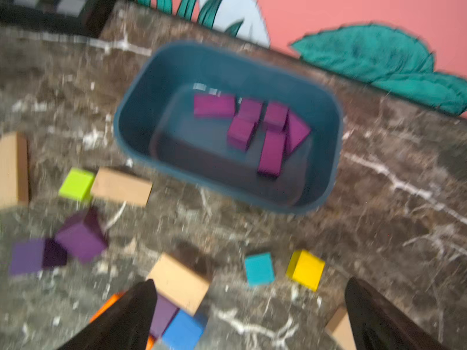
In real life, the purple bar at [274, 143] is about 6.0 cm long.
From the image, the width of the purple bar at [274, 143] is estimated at 2.9 cm.
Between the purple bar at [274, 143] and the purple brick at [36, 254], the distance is 28.4 cm.
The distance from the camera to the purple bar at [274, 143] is 26.9 cm.
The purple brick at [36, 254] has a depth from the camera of 19.7 cm.
